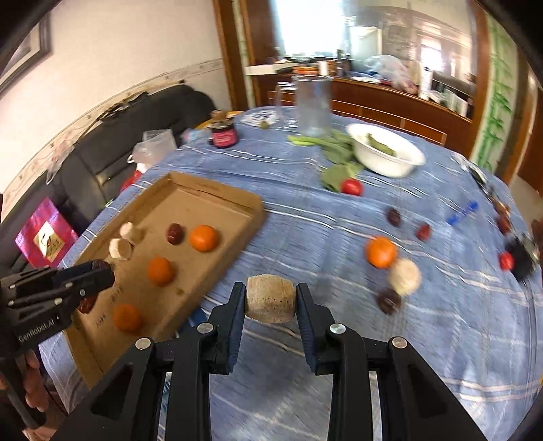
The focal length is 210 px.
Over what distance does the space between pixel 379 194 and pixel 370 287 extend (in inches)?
6.39

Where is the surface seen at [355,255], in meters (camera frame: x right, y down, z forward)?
(0.100, 0.025, 0.225)

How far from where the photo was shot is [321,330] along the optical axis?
0.238 ft

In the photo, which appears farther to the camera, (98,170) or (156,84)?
(156,84)

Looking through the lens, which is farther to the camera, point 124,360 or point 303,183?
point 303,183

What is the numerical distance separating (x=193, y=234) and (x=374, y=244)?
20.7 cm

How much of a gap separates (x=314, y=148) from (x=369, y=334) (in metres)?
0.351

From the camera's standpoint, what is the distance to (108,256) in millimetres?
263

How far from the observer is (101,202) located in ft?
2.712

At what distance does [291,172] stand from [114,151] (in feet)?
3.405

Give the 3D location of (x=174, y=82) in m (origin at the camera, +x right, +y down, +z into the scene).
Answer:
(-0.602, -0.974, 0.982)

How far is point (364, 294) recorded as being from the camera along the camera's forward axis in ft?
0.634

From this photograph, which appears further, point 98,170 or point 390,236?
point 98,170

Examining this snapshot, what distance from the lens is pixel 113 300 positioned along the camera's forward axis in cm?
20.9

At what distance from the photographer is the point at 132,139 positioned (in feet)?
2.862

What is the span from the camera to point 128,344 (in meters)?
0.171

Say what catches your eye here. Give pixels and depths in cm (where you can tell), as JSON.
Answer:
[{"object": "red tomato", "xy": [351, 186], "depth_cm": 27.6}, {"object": "white bowl", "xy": [387, 154]}, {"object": "tan cork-like chunk", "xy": [270, 299], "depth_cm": 10.1}, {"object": "tray", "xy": [217, 193], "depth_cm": 29.0}, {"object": "clear jug", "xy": [312, 105]}, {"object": "dark jar", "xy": [223, 131], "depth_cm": 40.9}]

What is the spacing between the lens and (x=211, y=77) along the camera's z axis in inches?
48.21
